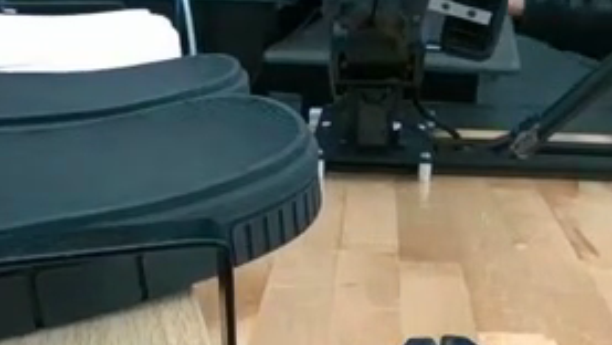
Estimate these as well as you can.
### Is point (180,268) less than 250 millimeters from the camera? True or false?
True.

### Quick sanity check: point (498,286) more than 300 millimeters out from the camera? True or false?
True.

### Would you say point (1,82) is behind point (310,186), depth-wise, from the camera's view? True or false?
True.

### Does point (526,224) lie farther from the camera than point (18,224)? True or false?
True.

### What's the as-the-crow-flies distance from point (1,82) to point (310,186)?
Roughly 150 millimeters in a straight line.

